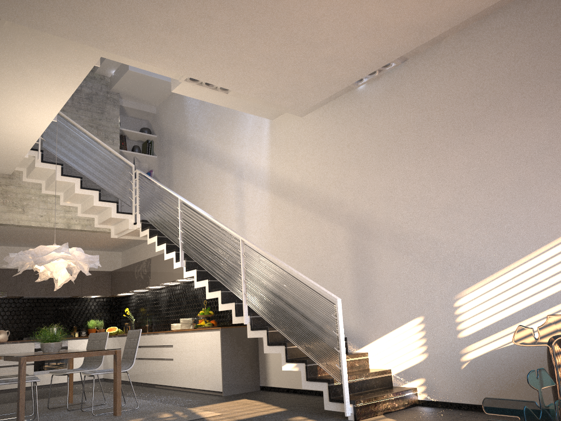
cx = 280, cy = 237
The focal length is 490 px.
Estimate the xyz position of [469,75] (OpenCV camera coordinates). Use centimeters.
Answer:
(179, -152, 458)

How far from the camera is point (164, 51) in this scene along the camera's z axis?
4.51m

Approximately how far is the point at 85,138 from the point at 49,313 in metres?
3.97

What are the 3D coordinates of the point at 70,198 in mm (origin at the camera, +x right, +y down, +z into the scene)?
(-3530, -646, 8151)

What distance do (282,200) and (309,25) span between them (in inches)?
108

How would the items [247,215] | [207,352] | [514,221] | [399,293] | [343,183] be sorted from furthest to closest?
[247,215], [207,352], [343,183], [399,293], [514,221]

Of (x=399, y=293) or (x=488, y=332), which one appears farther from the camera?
(x=399, y=293)

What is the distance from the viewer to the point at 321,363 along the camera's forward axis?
450cm

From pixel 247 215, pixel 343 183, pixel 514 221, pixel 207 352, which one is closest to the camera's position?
pixel 514 221

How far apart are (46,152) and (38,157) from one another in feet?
3.44

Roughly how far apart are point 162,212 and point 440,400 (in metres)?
4.69

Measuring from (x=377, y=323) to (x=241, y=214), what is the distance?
118 inches

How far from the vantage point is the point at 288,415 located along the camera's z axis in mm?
4679

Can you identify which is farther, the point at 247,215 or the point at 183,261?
the point at 247,215

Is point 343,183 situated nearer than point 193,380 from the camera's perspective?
Yes

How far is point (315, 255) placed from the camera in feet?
19.8

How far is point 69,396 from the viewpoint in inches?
256

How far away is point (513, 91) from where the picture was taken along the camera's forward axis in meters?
4.24

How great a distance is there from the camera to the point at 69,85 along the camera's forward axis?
5.25 m

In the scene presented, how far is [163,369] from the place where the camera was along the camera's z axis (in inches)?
302

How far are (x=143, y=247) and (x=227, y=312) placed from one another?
3469 mm

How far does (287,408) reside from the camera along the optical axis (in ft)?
16.6

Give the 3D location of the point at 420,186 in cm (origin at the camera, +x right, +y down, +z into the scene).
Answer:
(142, -52, 492)
